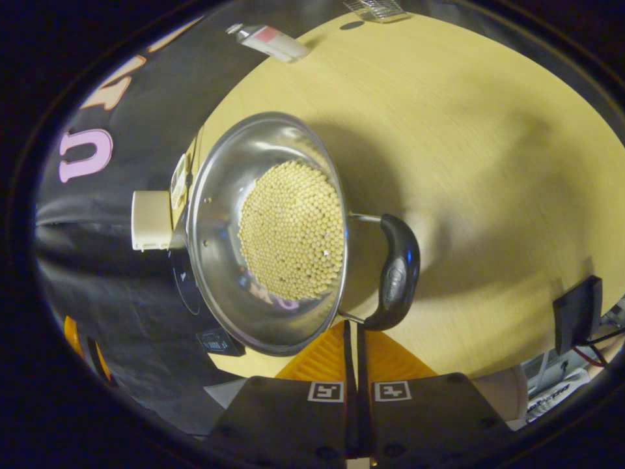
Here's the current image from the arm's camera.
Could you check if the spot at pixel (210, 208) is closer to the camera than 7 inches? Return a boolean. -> False
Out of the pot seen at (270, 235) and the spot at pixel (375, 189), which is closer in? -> The spot at pixel (375, 189)
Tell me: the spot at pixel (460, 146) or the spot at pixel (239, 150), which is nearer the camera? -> The spot at pixel (460, 146)
